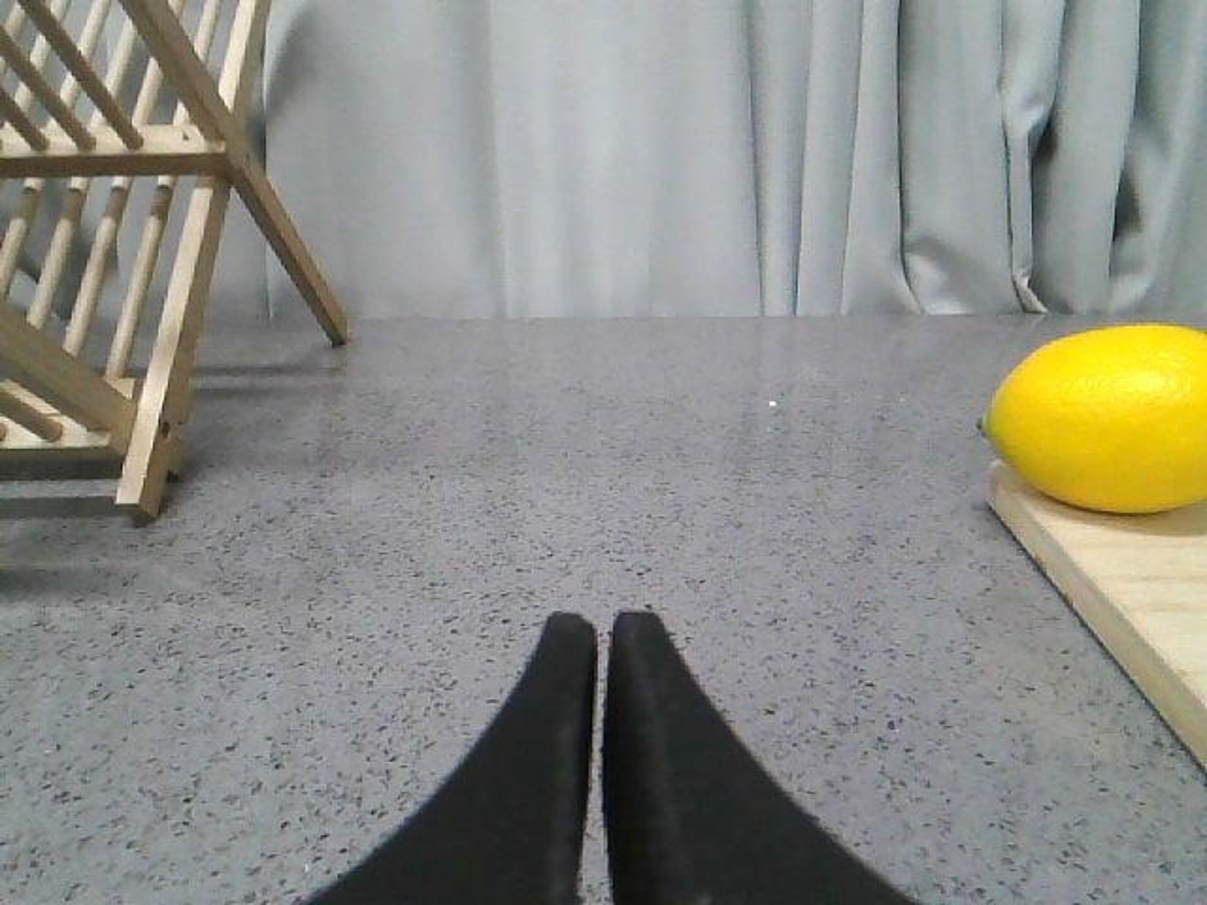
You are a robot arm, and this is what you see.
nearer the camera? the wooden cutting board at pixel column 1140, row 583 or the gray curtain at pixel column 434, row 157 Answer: wooden cutting board
